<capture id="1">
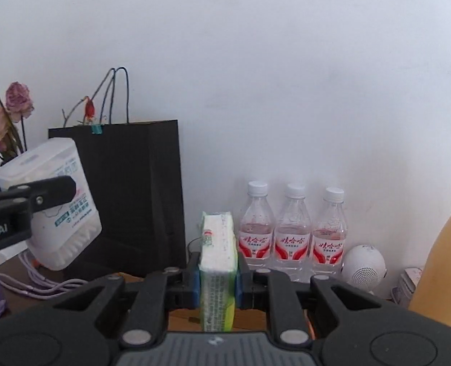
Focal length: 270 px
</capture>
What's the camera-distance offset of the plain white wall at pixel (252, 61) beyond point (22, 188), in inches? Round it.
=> 12 inches.
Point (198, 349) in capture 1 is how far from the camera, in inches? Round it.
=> 2 inches.
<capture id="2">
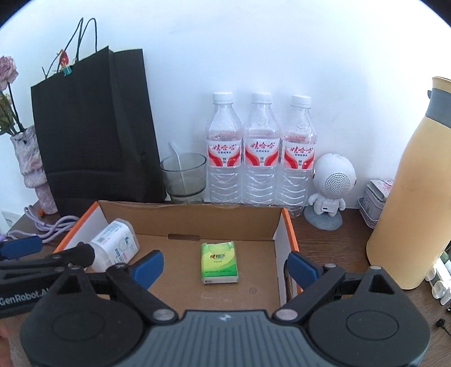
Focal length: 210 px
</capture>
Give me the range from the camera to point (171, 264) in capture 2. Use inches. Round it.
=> 12 inches.
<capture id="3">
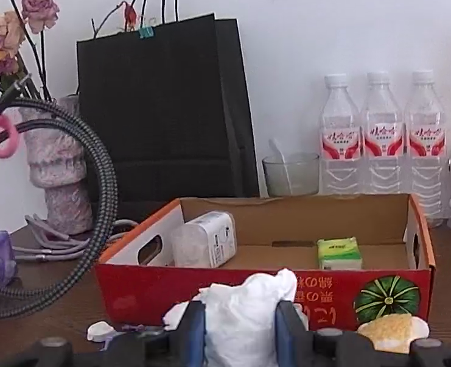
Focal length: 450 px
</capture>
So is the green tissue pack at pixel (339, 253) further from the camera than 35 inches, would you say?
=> No.
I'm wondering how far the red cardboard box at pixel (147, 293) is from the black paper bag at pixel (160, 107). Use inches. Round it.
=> 12 inches.
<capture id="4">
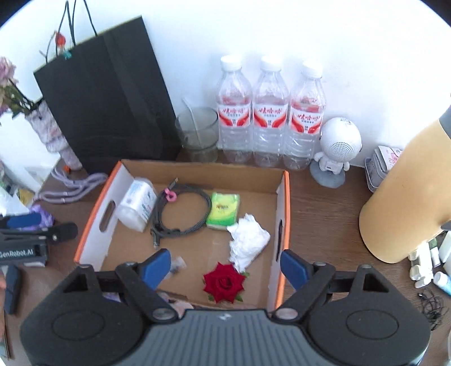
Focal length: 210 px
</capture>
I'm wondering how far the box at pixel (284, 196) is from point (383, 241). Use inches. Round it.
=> 8 inches.
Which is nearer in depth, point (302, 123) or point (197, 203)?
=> Point (302, 123).
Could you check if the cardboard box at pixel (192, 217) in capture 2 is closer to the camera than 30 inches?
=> Yes.
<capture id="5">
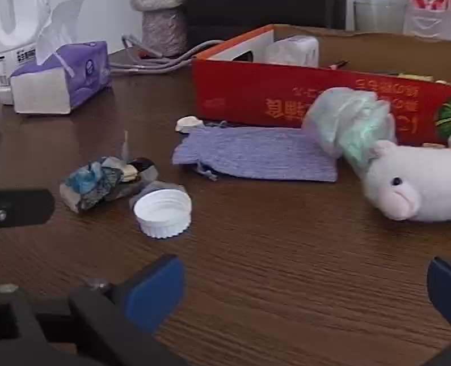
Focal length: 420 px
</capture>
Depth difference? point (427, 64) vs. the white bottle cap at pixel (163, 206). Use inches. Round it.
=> 9 inches.
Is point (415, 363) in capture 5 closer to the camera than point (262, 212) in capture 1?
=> Yes.
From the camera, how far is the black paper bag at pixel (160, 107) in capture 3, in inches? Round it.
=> 26 inches.
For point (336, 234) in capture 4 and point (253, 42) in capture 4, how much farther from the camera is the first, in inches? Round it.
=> 3 inches.
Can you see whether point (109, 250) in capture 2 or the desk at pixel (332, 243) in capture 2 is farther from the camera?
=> The desk at pixel (332, 243) in capture 2.
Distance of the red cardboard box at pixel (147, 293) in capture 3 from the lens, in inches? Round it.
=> 17 inches.
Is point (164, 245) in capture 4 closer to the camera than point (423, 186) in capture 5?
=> No.
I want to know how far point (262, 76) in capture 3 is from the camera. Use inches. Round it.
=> 28 inches.
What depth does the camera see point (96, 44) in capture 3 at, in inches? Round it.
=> 27 inches.
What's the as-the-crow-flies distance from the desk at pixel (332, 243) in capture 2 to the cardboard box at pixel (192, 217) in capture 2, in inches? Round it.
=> 10 inches.
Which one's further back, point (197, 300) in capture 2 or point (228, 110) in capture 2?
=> Point (228, 110) in capture 2.
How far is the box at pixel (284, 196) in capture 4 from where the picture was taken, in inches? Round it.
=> 12 inches.
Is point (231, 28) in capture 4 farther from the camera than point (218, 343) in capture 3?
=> Yes.
